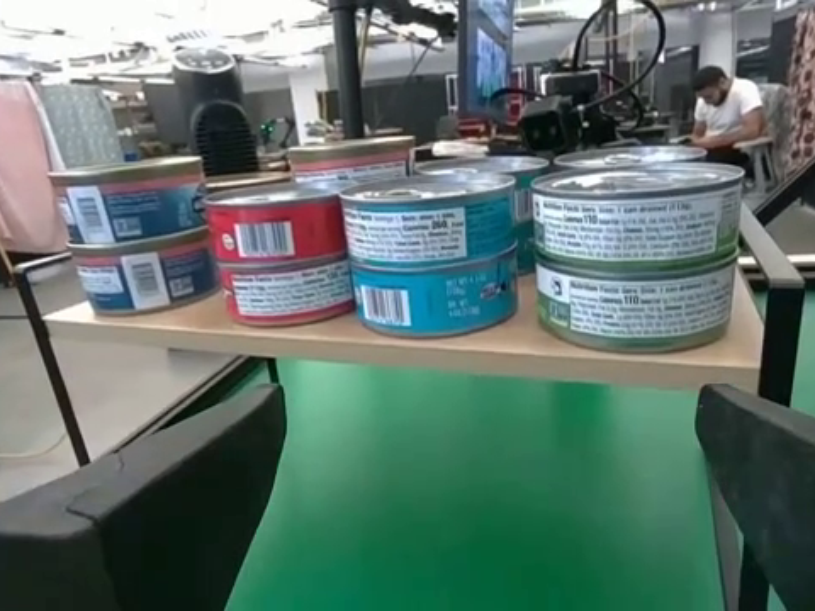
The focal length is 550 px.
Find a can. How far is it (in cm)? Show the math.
Position in the image: (128, 202)
Edge pixels: (125, 164), (134, 240)
Size in the image = √((134 - 125)² + (240 - 164)²) = 77 px
Real size ≈ 4.2 cm
Distance from the camera = focal length · real size / size in the image = 550 · 4.2 / 77 = 30.0 cm
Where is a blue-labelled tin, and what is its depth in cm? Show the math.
Position in the image: (437, 302)
Edge pixels: (357, 305), (517, 287)
Size in the image = √((517 - 357)² + (305 - 287)²) = 161 px
Real size ≈ 7.7 cm
Distance from the camera = focal length · real size / size in the image = 550 · 7.7 / 161 = 26.3 cm
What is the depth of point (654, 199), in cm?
19.8
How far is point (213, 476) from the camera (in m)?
0.080
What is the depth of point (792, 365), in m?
0.189
